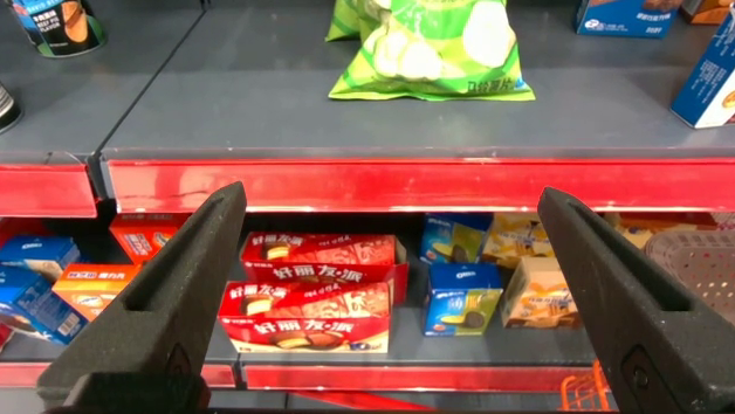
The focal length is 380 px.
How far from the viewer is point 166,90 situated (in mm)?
345

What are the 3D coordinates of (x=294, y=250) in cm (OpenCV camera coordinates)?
(-10.0, 6.0, 52.7)

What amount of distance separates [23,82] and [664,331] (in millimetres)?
490

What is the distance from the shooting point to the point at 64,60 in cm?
38.5

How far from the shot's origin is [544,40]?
438mm

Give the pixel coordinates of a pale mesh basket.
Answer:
(698, 273)

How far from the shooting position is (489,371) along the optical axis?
0.566m

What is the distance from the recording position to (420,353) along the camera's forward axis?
570 millimetres

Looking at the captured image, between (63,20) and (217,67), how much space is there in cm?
15.2

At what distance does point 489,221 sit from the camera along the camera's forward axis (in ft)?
1.840

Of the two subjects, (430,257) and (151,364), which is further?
(430,257)

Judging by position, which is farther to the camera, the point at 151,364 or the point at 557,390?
the point at 557,390

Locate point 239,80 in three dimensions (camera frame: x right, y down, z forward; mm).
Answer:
(-119, -119, 358)

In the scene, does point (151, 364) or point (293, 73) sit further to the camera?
point (293, 73)

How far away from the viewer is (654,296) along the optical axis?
8.1cm

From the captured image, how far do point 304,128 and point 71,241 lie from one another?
50.5 cm

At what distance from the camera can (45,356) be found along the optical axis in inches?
23.20

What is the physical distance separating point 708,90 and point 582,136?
10.2 cm
